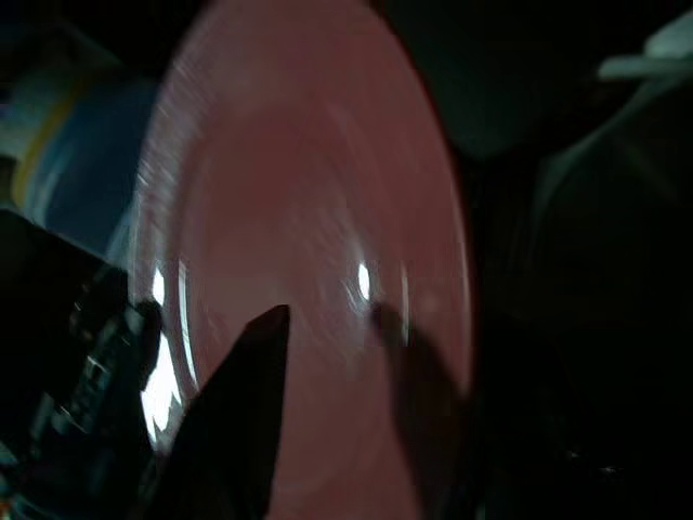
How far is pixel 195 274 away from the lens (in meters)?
0.217

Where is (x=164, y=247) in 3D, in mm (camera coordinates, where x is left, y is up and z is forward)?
(95, 1, 230)

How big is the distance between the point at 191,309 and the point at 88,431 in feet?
0.301

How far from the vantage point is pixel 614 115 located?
0.272 metres

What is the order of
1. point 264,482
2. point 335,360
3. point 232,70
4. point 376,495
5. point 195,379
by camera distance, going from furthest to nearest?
point 195,379 > point 232,70 > point 335,360 > point 376,495 > point 264,482

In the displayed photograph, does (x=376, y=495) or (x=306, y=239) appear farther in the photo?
(x=306, y=239)

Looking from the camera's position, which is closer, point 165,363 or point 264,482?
point 264,482

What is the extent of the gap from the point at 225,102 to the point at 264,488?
148mm

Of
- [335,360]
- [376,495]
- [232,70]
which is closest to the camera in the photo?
[376,495]

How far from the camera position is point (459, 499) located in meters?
0.071

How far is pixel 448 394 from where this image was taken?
0.079m

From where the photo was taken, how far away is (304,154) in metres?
0.146

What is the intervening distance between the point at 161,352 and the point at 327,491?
0.480ft

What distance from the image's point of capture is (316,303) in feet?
0.466

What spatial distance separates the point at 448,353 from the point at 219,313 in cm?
14.1

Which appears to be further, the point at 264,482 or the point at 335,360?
the point at 335,360

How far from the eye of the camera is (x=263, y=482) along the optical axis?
0.244ft

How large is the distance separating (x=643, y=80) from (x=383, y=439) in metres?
0.266

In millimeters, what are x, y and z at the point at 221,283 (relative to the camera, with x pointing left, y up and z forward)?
(56, -15, 197)

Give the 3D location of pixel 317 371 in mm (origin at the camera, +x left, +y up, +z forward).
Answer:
(9, -38, 137)

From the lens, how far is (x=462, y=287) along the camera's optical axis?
77 mm

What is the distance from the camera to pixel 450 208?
7.7 cm
